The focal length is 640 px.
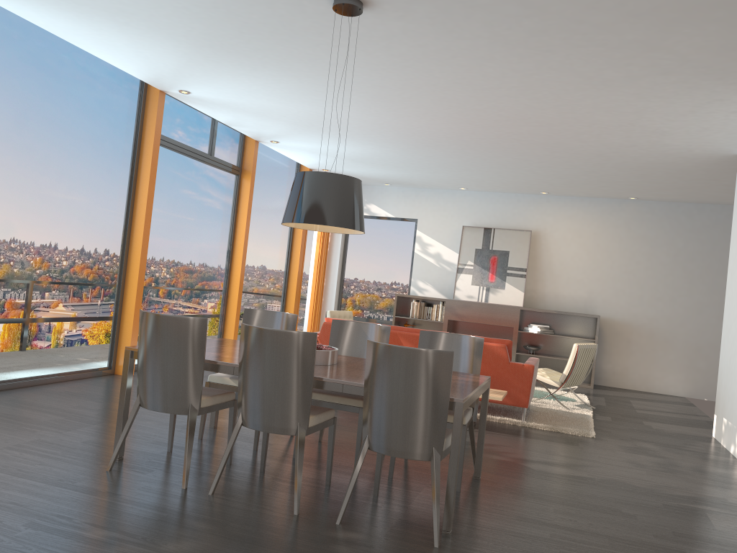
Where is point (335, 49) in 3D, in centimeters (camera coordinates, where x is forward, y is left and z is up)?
(522, 27, 181)

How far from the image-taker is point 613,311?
10.7 m

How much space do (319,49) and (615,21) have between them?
7.51 ft

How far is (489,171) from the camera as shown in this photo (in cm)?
955

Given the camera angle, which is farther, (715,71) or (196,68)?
(196,68)

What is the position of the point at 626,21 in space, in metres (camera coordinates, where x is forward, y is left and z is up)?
(4.18, -1.69, 1.63)

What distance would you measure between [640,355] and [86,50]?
914 cm

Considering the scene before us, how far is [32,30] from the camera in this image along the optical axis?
5586 millimetres

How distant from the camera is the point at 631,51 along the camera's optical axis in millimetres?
4640

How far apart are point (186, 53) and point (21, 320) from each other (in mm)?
2826

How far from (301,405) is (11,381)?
3589 millimetres

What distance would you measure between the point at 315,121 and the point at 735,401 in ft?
17.8

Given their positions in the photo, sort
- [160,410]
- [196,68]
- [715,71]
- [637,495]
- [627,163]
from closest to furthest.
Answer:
[160,410], [637,495], [715,71], [196,68], [627,163]

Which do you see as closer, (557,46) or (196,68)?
(557,46)

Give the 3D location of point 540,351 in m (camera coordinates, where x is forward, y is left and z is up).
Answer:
(10.87, -2.92, -1.38)

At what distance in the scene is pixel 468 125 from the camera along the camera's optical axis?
23.4ft

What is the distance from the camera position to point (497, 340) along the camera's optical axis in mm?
6571

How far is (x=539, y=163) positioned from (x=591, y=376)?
3669 millimetres

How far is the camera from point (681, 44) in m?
4.43

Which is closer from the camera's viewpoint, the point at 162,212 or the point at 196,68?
the point at 196,68

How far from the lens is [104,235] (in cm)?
667

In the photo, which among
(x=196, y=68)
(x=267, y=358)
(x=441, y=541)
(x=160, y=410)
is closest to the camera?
(x=441, y=541)

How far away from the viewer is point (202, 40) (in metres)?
5.34
